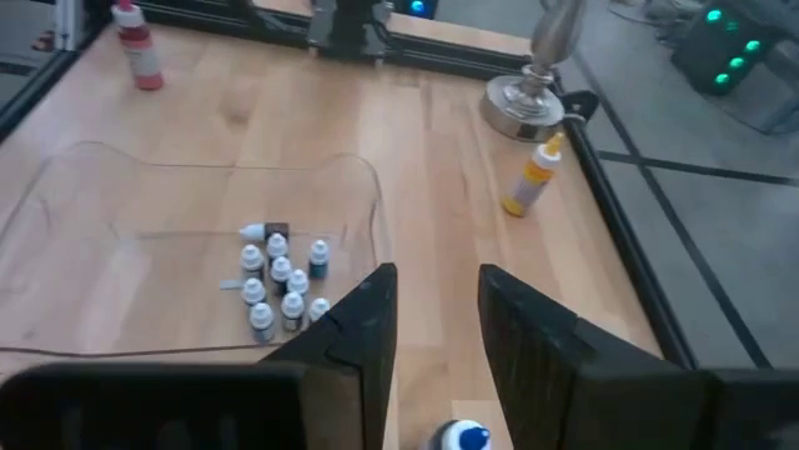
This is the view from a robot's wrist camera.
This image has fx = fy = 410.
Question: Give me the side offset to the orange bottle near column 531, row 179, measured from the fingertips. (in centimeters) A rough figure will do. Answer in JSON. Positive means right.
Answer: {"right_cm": 14}

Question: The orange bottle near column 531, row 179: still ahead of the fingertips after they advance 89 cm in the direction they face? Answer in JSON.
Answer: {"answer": false}

